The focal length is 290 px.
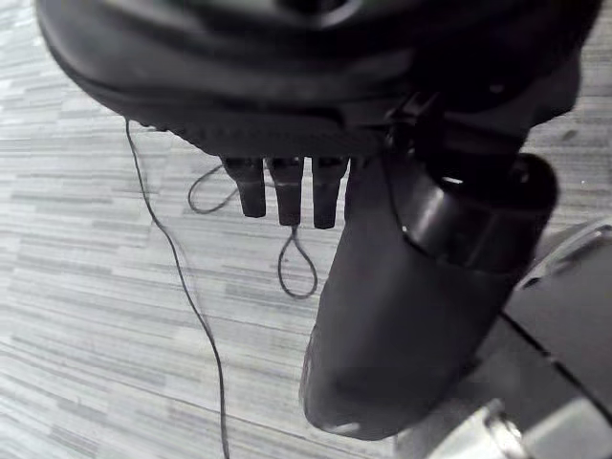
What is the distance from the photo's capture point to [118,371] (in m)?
0.71

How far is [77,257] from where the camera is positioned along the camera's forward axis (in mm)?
808

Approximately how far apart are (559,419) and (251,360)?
612 millimetres

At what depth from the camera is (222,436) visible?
606mm

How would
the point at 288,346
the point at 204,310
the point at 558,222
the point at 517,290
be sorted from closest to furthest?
the point at 517,290, the point at 558,222, the point at 288,346, the point at 204,310

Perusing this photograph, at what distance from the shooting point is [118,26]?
0.04 meters

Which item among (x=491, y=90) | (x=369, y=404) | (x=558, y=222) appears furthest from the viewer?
(x=558, y=222)

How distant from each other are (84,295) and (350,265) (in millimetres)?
958

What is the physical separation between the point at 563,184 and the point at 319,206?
558mm

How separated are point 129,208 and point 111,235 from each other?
0.290 ft

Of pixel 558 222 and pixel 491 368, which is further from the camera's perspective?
pixel 558 222

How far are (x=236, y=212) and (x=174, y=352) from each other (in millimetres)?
355

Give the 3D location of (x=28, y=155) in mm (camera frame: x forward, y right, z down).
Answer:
(953, -972, -288)

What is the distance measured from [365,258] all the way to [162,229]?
79.3cm

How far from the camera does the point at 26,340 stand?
31.87 inches

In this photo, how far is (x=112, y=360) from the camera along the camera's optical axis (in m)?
0.72

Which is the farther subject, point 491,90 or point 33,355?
point 33,355

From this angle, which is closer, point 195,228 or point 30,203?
point 195,228

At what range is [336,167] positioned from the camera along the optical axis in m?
0.10

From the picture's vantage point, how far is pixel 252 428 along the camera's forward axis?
0.59 metres

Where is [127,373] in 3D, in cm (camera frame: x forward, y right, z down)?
(69.8, -46.3, 31.8)

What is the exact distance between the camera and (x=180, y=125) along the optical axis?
60mm

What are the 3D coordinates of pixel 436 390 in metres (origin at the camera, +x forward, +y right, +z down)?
(0.081, 0.033, 0.042)
